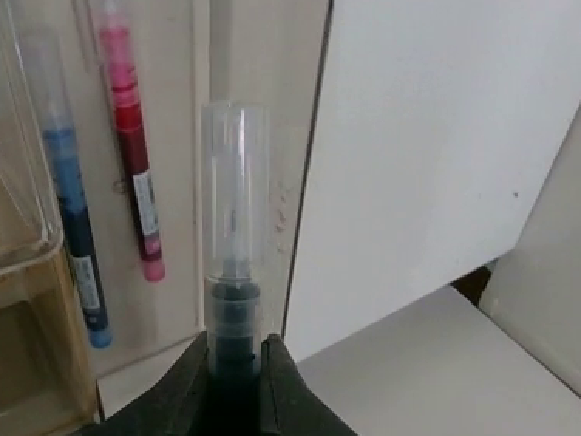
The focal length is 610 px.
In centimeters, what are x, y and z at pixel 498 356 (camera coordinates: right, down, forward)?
(16.2, 10.8, 47.4)

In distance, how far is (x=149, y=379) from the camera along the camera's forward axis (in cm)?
29.6

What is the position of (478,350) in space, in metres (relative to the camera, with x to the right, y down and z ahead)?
(0.147, 0.104, 0.477)

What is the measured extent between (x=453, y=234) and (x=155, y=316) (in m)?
0.217

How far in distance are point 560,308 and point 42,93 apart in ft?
1.323

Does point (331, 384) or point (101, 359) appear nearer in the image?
point (101, 359)

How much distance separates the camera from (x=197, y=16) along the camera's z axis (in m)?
0.201

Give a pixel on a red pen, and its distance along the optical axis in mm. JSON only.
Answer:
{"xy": [132, 152], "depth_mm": 209}

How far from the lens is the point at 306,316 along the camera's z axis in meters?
0.362

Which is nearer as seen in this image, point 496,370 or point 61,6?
point 61,6

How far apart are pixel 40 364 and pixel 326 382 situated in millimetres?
271

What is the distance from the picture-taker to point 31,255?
13.6 centimetres

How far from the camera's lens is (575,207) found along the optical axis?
0.424 meters

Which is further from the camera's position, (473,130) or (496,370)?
(496,370)

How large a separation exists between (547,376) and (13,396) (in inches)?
15.69

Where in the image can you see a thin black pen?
(232, 229)

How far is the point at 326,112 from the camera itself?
0.266 m

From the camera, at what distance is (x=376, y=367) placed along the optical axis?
0.456 metres

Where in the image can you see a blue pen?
(71,229)

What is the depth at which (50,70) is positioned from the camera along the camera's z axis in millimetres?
181
